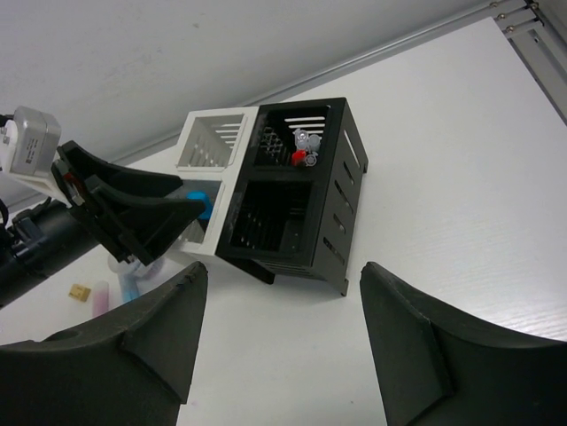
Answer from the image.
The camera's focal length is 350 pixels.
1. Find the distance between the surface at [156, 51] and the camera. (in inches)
22.1 in
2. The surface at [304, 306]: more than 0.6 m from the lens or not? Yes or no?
no
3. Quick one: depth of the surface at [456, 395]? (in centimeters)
6.6 cm
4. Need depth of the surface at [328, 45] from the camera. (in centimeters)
58.3 cm
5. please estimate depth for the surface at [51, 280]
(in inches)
24.5 in
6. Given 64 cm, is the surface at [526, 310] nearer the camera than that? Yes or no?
yes
